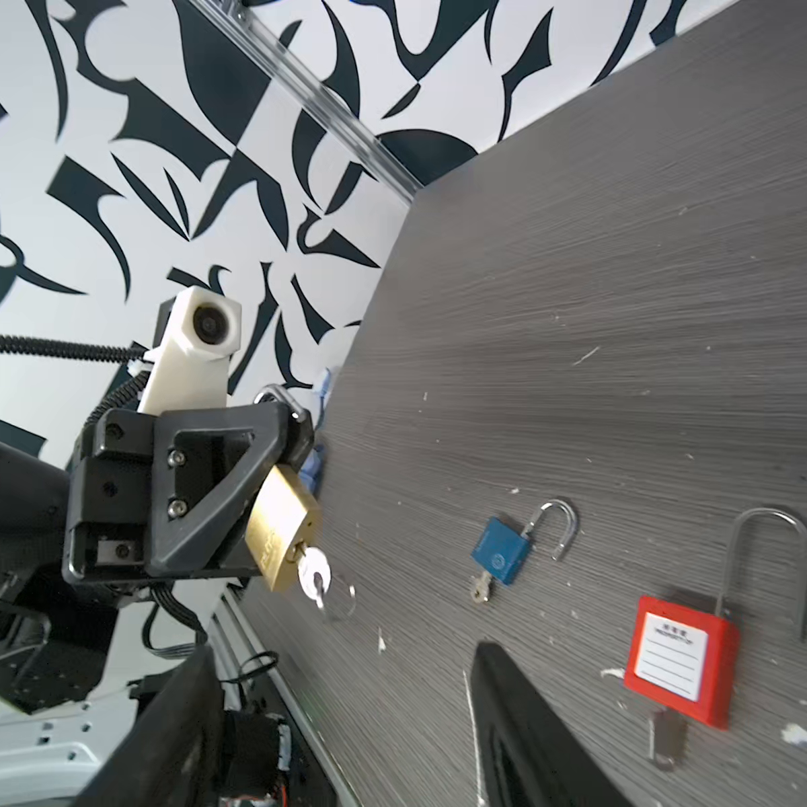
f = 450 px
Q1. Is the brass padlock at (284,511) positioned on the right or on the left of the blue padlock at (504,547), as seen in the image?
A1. left

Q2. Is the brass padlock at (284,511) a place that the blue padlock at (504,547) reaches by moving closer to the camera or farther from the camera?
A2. closer

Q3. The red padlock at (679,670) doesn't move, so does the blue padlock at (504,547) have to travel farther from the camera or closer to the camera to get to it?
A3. closer

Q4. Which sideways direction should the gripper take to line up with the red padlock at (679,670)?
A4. right

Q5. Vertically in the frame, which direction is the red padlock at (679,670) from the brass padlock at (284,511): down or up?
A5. down

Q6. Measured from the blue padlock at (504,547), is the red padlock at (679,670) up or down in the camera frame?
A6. down

